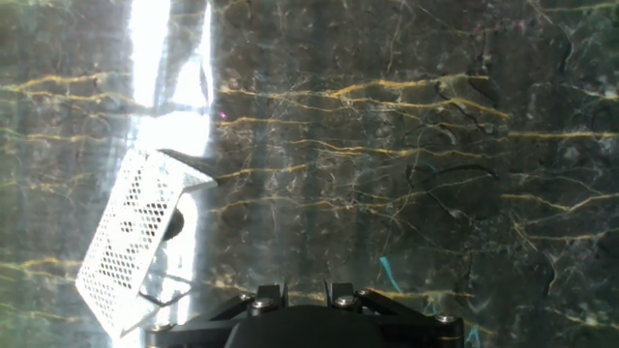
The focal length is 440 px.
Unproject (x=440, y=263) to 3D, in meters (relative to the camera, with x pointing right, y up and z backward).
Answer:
(0.088, -0.065, -0.303)

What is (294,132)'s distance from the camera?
31.5 centimetres

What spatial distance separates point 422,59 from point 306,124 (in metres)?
0.091

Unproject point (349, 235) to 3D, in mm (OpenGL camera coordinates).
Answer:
(27, -47, -313)

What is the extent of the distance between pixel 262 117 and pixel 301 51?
5.4 cm

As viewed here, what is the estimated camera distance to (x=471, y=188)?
0.972 ft

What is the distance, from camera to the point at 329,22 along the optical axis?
30.6 cm

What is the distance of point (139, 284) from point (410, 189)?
0.623 feet

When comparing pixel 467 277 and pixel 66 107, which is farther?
pixel 66 107

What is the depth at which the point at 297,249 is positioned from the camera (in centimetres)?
32.0

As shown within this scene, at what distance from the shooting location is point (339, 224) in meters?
0.314

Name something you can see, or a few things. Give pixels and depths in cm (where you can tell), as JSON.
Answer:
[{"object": "ball", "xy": [173, 224]}, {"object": "goal", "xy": [131, 241], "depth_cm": 29.2}]

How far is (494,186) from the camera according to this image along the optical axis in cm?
29.3

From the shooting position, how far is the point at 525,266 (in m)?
0.293

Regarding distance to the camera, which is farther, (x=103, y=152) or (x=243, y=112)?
(x=103, y=152)

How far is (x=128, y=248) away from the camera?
294 millimetres

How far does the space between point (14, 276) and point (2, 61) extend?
0.177 m
